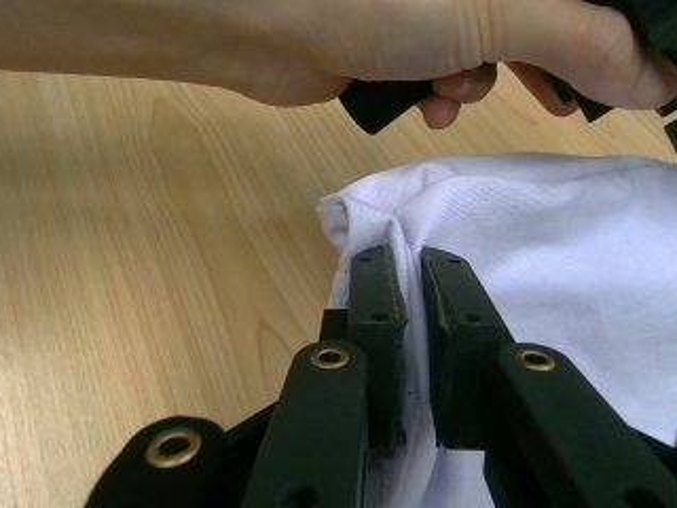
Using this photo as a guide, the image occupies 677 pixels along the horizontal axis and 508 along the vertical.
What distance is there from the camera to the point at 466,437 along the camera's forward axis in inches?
2.92

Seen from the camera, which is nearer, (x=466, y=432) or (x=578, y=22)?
(x=466, y=432)

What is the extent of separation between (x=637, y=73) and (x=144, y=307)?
0.17 metres

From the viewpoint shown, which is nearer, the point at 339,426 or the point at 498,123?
the point at 339,426

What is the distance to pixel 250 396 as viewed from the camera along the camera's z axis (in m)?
0.15

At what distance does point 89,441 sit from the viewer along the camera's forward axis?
137 mm

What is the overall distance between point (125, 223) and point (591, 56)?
165 mm

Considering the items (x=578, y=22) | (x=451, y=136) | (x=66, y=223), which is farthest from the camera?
(x=451, y=136)

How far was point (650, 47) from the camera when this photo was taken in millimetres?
107

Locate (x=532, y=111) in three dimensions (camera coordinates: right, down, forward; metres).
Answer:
(0.132, -0.097, 0.304)

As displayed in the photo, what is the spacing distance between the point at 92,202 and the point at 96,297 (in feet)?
0.14

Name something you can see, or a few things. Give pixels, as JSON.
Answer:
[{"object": "fabric", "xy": [572, 244]}]

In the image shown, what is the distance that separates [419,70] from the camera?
13.0 centimetres

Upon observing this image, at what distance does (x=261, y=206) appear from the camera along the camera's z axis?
0.663 ft

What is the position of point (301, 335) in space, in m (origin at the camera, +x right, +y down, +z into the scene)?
(-0.013, 0.030, 0.171)

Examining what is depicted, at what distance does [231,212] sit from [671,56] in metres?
0.16

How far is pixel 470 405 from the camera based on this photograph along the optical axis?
73 millimetres

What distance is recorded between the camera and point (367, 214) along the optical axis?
4.04 inches
